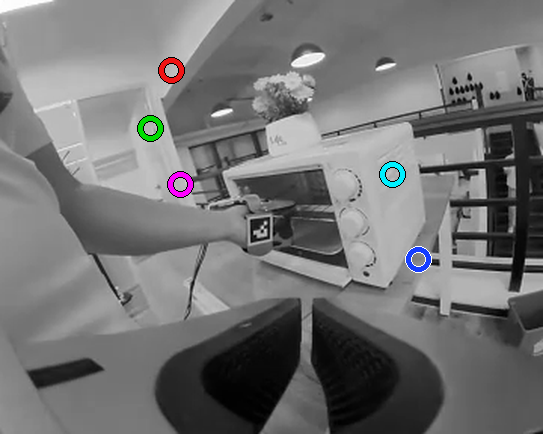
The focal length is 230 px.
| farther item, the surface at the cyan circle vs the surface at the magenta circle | the surface at the magenta circle |
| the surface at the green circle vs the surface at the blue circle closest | the surface at the blue circle |
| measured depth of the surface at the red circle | 2.40 m |
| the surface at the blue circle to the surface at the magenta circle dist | 3.17 m |
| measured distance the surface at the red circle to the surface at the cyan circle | 3.04 m |
